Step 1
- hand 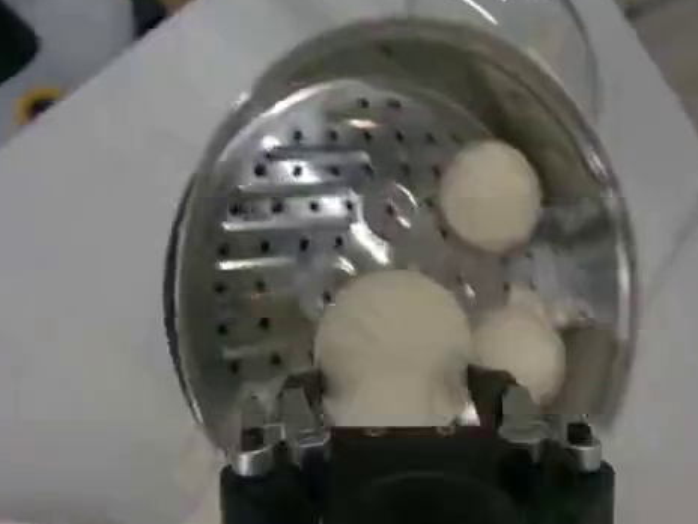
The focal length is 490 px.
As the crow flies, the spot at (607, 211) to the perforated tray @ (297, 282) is 212 mm.
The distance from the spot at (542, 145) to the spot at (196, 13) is 334 mm.
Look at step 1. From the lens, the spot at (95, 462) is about 392 mm away.
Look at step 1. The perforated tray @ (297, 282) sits 311 mm from the camera.
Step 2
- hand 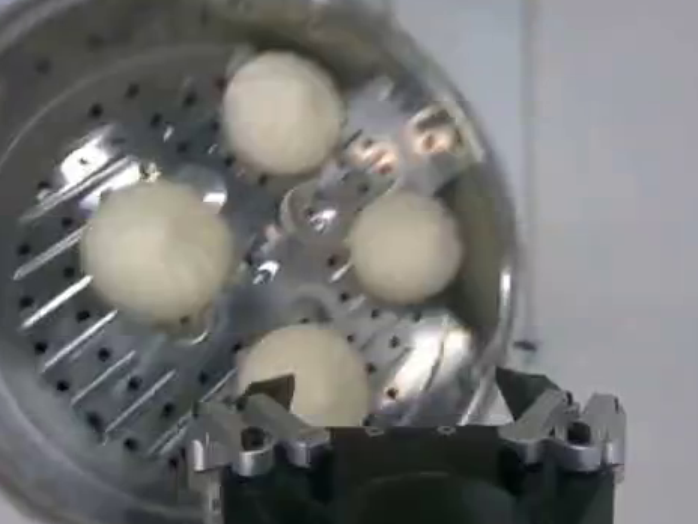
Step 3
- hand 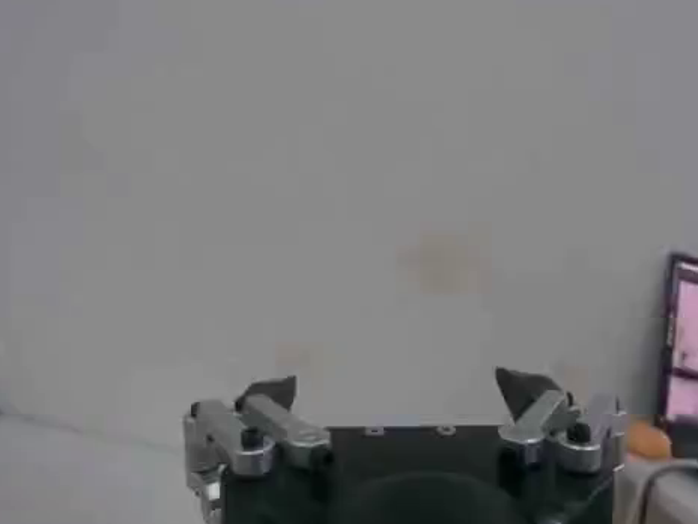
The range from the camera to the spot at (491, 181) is 634 mm.
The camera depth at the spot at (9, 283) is 637 mm.
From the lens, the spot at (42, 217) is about 635 mm away.
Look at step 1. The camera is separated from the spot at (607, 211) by 321 mm.
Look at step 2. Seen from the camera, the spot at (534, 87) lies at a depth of 609 mm.
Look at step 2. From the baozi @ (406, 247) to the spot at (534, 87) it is 426 mm.
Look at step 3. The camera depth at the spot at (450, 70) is 628 mm.
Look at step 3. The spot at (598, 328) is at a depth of 642 mm.
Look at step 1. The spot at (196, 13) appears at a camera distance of 457 mm.
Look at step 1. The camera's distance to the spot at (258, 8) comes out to 477 mm.
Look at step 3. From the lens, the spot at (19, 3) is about 621 mm away.
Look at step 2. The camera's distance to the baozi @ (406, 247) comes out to 299 mm.
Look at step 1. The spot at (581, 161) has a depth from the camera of 321 mm.
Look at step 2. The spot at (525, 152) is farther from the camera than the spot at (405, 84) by 288 mm.
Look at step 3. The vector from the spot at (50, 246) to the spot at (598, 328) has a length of 722 mm.
